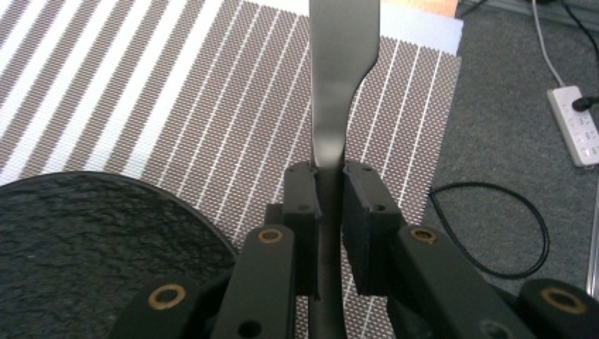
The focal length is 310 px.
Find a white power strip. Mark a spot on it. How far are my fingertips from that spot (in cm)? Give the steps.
Where the fingertips would meet: at (323, 187), depth ≈ 11.2 cm
White power strip: at (577, 125), depth ≈ 86.1 cm
Ahead = object depth - fingertip depth = 86.1 - 11.2 = 74.9 cm
Right of the fingertips ≈ 77.6 cm
Down from the fingertips ≈ -13.1 cm
Total distance = √(ahead² + right² + down²) = √(74.9² + 77.6² + (-13.1)²) = 108.6 cm
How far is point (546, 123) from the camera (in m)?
0.872
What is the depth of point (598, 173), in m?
0.840
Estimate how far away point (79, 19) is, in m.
0.199
